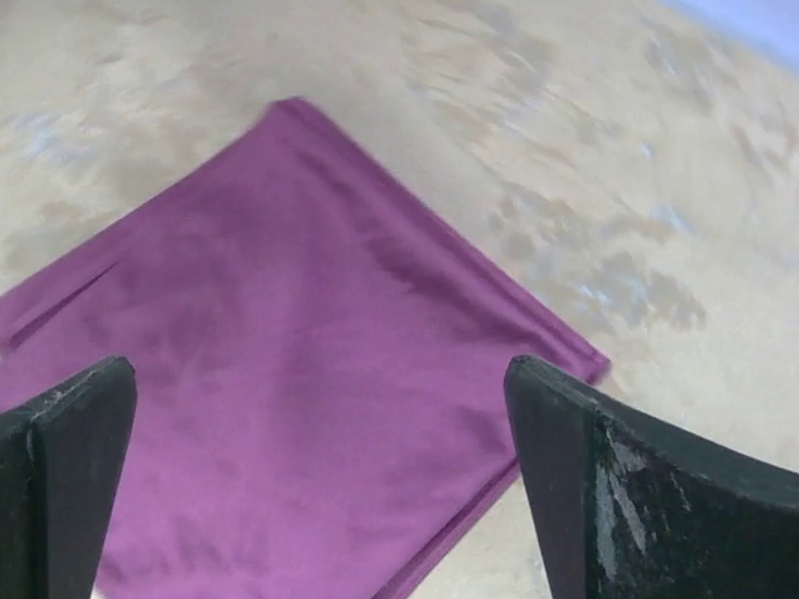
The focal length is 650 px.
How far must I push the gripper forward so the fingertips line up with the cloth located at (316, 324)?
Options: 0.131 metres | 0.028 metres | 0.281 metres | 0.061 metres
0.131 metres
